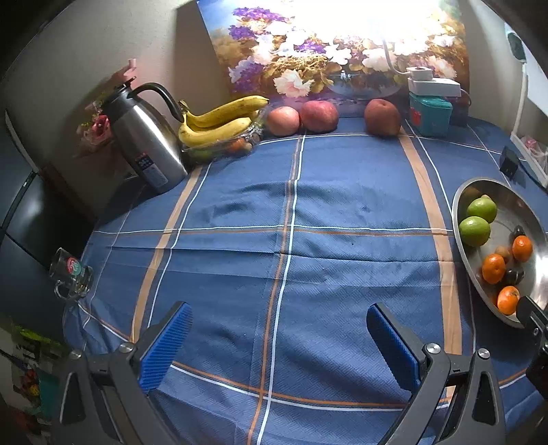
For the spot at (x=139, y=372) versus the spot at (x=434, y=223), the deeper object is the spot at (x=434, y=223).
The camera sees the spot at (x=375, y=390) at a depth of 156 millimeters.
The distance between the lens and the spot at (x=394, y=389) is 149 millimeters.
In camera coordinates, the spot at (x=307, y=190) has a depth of 312 millimeters.
